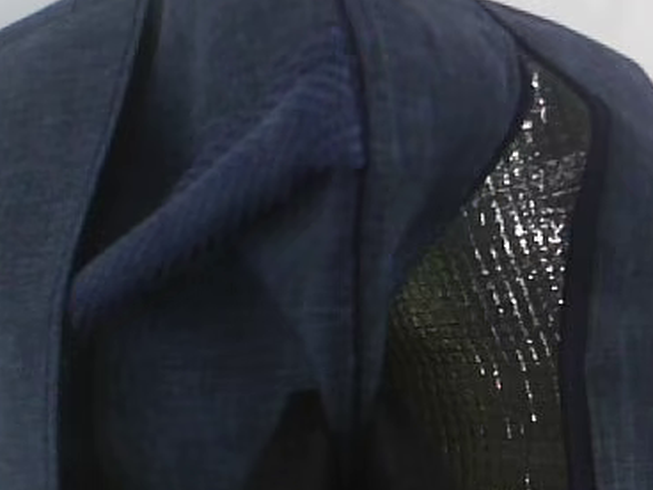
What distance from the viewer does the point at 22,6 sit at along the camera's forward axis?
0.337m

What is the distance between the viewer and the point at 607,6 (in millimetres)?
446

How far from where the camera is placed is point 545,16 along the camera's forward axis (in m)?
0.431

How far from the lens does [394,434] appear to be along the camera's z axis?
102 millimetres
